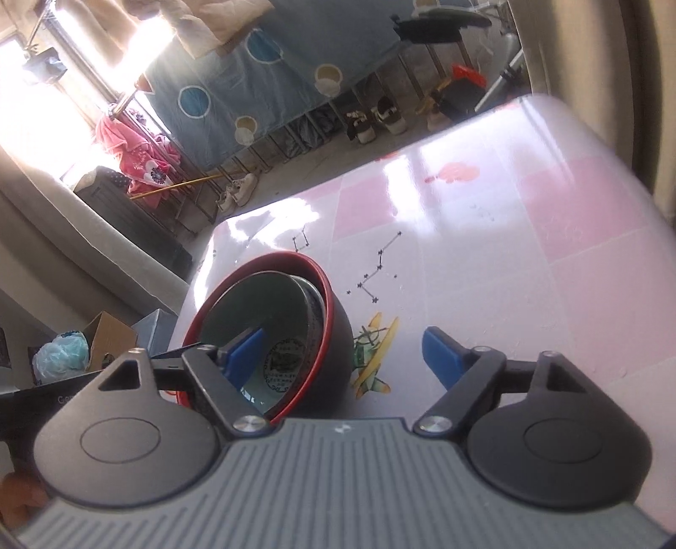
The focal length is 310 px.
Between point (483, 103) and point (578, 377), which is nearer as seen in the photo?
point (578, 377)

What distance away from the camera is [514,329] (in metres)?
0.21

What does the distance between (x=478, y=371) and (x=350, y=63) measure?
159.5 centimetres

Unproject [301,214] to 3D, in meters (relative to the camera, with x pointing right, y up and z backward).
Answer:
(-0.062, 0.068, -0.464)

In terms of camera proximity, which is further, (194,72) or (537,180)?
(194,72)

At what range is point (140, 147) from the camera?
72.15 inches

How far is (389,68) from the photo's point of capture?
1384mm

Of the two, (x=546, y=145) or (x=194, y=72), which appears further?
(x=194, y=72)

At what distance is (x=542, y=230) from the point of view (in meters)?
0.23

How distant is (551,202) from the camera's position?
0.24 m

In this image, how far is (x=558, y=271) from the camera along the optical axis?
20.7 centimetres

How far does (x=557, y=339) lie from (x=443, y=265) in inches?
4.86

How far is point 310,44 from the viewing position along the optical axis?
4.154ft

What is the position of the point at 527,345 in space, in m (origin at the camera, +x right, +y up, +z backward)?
(0.131, -0.060, -0.192)

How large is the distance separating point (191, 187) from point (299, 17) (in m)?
1.42

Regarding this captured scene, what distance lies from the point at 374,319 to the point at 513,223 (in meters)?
0.15

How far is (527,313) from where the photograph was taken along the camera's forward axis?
0.21 m

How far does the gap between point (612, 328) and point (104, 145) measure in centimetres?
259.8

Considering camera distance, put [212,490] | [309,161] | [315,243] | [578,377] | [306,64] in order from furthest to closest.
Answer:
[309,161]
[306,64]
[315,243]
[578,377]
[212,490]

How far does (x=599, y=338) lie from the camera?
0.530ft

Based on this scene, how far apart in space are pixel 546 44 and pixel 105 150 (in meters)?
2.48

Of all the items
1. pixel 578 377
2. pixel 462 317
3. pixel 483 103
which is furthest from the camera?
pixel 483 103

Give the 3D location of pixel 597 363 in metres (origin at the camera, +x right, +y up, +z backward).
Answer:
(0.170, -0.069, -0.154)
